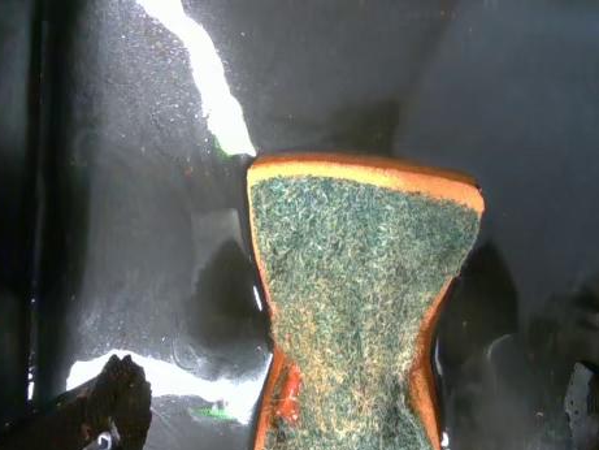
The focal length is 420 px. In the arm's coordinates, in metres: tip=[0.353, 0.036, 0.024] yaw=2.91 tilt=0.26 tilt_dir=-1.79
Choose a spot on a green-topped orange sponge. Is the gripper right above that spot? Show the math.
Green-topped orange sponge: at (364, 299)
Spot straight below the gripper: (354, 378)
Error right in the image ~ 0.002 m
Error up in the image ~ 0.018 m
Image right, in the arm's axes = (cos(yaw), sin(yaw)) = (cos(2.91), sin(2.91)) = (-0.973, 0.230)
Image up, in the arm's axes = (-sin(yaw), cos(yaw)) = (-0.230, -0.973)
Move = error right * image right + error up * image up = 0.002 * (-0.973, 0.230) + 0.018 * (-0.230, -0.973) = (-0.006, -0.017) m
Goal = tip + move = (0.353, 0.036) + (-0.006, -0.017) = (0.347, 0.019) m
Length of the move = sqrt((-0.006)**2 + (-0.017)**2) = 0.018 m
Lined up (within 0.02 m)? 0.018 < 0.02, so yes
